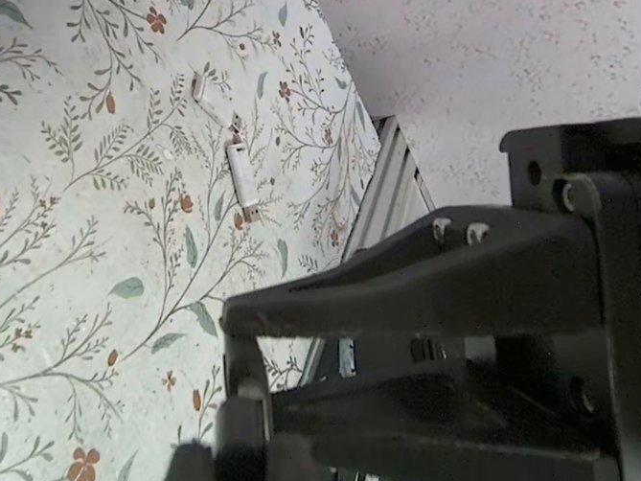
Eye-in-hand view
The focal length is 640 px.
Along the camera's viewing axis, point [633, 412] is one hundred fifty-one millimetres out.
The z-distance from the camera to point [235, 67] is four hundred ninety-six millimetres.
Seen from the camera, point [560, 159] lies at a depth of one hundred seventy-one millimetres.
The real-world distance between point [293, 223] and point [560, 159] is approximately three hundred seventy-three millimetres.
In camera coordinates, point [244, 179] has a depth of four hundred seventy-four millimetres.
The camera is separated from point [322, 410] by one hundred sixty-five millimetres.
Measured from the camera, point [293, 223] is five hundred thirty-four millimetres away.
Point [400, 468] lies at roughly one hundred fifty-nine millimetres from the camera.
